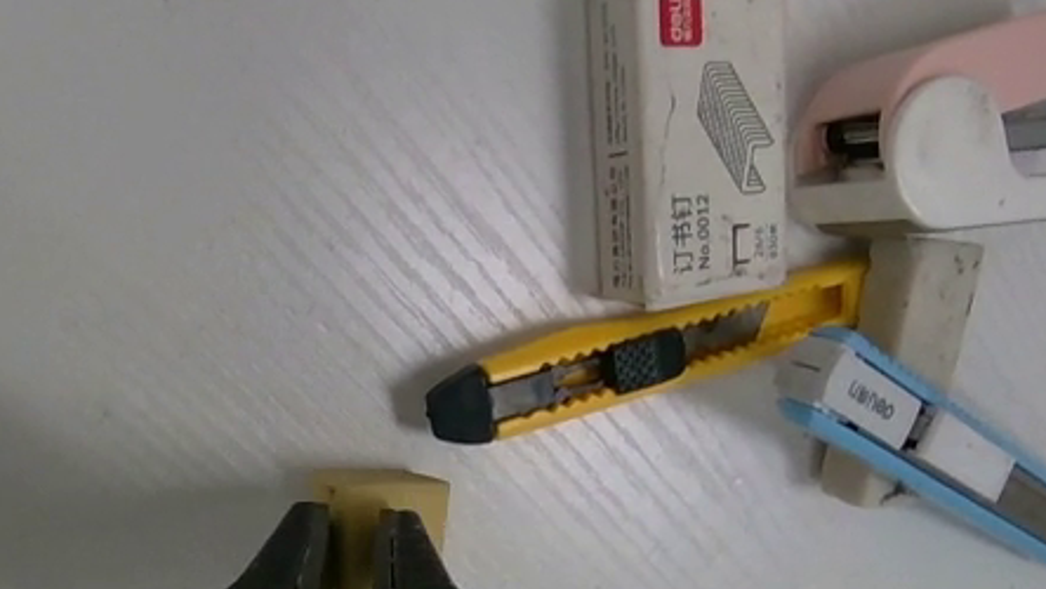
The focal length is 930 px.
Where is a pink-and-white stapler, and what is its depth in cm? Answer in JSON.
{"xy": [903, 147], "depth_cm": 15.4}
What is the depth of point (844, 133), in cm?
16.7
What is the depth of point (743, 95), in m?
0.15
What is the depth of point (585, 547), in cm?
17.9
